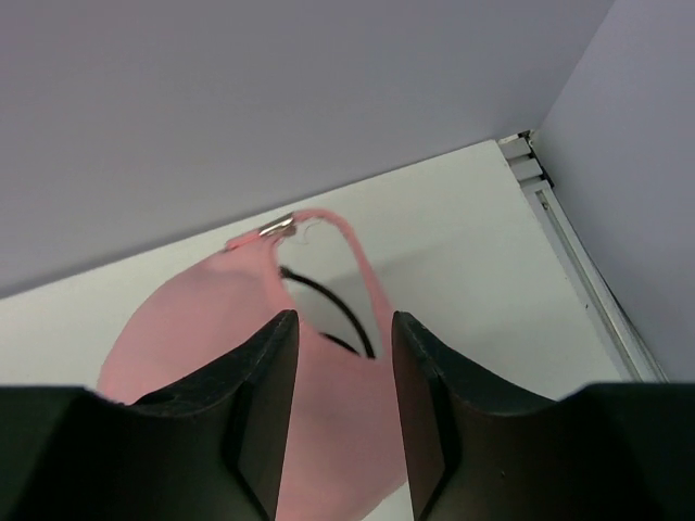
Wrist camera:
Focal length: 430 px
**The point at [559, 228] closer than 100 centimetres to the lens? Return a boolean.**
true

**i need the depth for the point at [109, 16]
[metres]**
Roughly 0.231 metres from the viewpoint.

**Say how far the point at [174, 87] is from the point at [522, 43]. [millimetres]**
Close to 283 millimetres.

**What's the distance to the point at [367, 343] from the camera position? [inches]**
It's roughly 16.6 inches from the lens.

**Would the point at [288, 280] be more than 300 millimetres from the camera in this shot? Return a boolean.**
true

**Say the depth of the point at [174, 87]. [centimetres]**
It's about 28.7 centimetres away.

